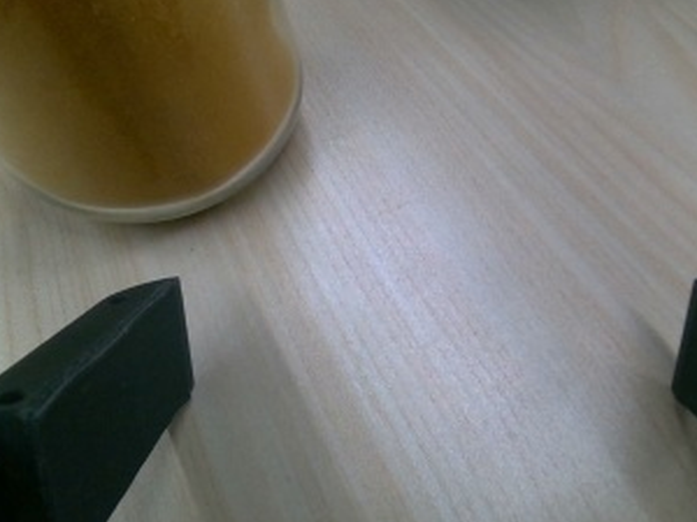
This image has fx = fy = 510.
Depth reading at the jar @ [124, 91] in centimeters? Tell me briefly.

Close to 11.8 centimeters.

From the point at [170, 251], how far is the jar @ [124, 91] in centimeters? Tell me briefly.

Around 4.6 centimeters, point to point.

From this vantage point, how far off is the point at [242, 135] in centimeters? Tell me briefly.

Maybe 14.4 centimeters.

